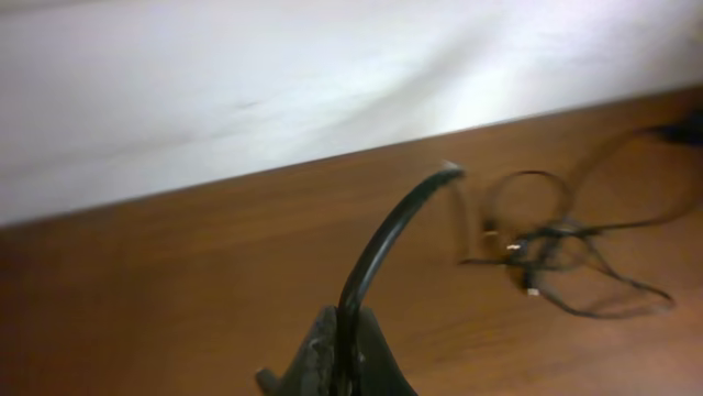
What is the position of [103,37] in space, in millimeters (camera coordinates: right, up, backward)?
(-318, 205, -451)

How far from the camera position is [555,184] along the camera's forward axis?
0.701m

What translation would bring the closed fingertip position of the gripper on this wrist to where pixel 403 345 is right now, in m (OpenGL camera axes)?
(0.079, -0.189, -0.443)

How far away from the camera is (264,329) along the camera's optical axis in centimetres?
55.4

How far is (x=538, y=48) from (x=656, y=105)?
42.8 centimetres

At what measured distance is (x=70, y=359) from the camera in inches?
20.95

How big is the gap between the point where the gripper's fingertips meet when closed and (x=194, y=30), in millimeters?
499

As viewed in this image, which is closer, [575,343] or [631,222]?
[575,343]

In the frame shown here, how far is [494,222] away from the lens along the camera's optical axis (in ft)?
2.147

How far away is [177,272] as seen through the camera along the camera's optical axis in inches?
23.94

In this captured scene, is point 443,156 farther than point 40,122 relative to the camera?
Yes

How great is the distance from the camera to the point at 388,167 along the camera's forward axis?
0.728 m

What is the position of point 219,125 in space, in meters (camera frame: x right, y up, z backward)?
(-0.228, 0.125, -0.610)

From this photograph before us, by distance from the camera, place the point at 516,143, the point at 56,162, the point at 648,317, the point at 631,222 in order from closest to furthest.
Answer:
the point at 648,317 → the point at 56,162 → the point at 631,222 → the point at 516,143

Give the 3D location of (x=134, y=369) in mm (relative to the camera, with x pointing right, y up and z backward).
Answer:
(-323, -252, -523)

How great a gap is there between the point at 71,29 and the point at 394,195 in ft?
1.762

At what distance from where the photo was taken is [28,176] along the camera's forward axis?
0.605 m

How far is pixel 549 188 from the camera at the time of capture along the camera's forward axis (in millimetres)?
696

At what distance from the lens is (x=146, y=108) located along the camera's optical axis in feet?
1.801

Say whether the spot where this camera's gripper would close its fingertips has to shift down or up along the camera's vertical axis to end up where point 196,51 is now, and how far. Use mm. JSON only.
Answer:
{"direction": "up", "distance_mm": 239}

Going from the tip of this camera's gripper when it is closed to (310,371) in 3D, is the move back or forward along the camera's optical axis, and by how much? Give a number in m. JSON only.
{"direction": "back", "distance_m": 0.034}

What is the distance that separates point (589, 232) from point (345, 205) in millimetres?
447

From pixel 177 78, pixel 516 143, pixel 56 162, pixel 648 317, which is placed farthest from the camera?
pixel 516 143

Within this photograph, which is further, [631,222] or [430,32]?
[631,222]

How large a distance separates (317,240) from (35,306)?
0.472 m

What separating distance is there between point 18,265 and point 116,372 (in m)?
0.291

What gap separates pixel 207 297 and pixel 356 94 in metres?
0.424
